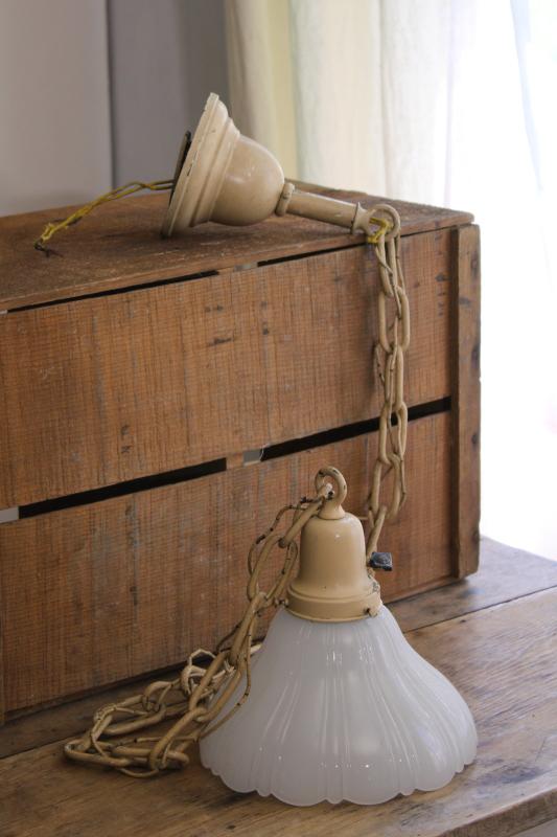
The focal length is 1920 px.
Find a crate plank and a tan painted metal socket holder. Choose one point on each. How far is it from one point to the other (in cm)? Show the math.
Crate plank: at (466, 398), depth ≈ 150.2 cm
Tan painted metal socket holder: at (241, 183), depth ≈ 138.6 cm
Offset across the image ≈ 23.2 cm
Depth offset = 150.2 - 138.6 = 11.6 cm
Straight-line distance = sqrt(offset across the image^2 + depth offset^2) = sqrt(23.2^2 + 11.6^2) = 25.9 cm
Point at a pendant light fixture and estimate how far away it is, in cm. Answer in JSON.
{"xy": [334, 607], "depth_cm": 121.2}
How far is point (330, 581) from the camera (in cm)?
121.3
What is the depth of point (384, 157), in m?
1.91
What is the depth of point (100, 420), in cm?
132.9
